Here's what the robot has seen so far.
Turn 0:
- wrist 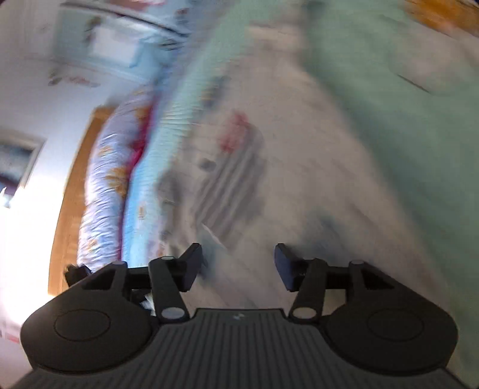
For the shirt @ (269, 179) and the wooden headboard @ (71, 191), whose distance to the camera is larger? the wooden headboard
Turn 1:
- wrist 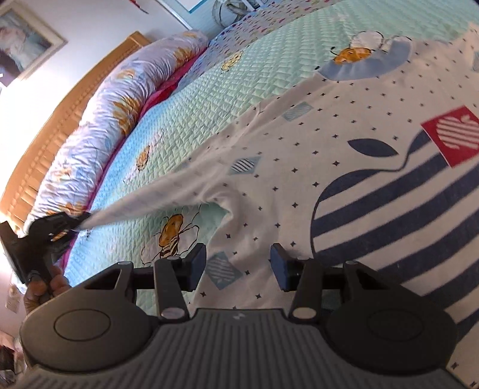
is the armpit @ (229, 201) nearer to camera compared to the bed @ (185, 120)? yes
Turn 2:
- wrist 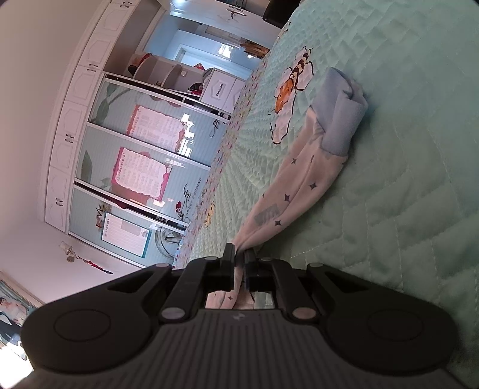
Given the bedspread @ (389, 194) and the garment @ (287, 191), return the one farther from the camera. the garment
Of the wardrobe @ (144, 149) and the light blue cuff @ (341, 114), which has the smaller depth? the light blue cuff
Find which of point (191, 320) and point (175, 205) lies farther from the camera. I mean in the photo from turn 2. point (175, 205)
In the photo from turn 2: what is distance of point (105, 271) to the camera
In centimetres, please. approximately 210.2 cm
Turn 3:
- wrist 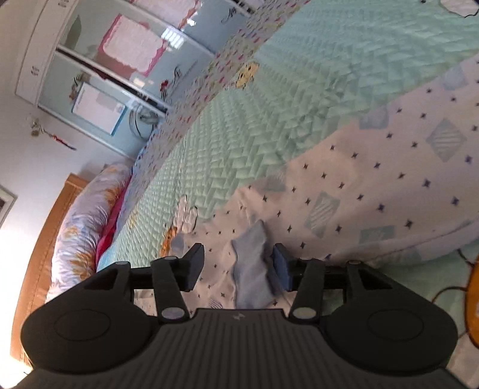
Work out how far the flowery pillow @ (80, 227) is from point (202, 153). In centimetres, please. approximately 102.9 cm
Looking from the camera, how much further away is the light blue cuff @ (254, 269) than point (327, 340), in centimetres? approximately 10.7 cm
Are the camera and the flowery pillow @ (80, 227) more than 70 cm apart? yes
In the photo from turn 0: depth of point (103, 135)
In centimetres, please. approximately 119.3 cm
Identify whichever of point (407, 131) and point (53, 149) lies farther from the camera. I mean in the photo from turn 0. point (53, 149)
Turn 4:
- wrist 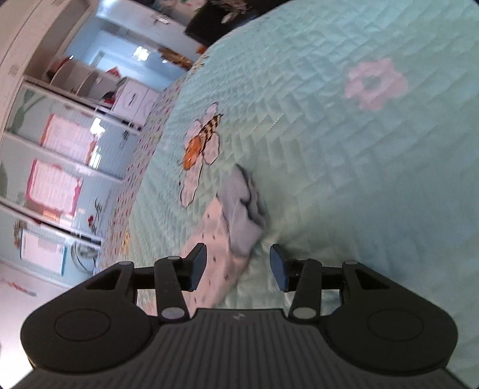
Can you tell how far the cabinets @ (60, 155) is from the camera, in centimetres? approximately 164.8 cm
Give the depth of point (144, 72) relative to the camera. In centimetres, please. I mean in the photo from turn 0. approximately 212.6 cm
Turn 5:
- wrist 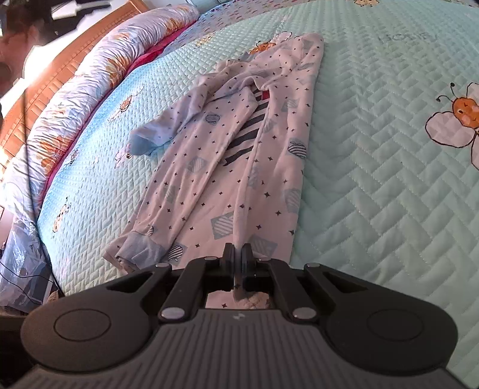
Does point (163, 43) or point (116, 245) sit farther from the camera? point (163, 43)
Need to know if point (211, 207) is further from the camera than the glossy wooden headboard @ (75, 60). no
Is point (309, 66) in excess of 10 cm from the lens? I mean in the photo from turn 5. yes
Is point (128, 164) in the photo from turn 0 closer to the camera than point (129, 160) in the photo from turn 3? yes
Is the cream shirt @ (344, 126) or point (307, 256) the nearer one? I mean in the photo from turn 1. point (307, 256)
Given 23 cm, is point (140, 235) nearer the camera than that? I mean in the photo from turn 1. no
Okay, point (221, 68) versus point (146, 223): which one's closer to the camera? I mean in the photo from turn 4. point (221, 68)
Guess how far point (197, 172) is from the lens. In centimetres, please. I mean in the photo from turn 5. approximately 26.6 cm
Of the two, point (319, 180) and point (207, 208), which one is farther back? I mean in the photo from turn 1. point (207, 208)
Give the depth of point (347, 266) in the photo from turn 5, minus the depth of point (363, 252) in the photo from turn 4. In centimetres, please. 6.1 cm
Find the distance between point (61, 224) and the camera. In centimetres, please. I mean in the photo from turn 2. approximately 220.7 cm
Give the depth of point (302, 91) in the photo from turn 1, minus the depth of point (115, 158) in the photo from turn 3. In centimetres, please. -196.3 cm
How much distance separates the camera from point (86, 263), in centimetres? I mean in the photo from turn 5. approximately 30.8 cm
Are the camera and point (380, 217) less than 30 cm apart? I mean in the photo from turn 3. yes
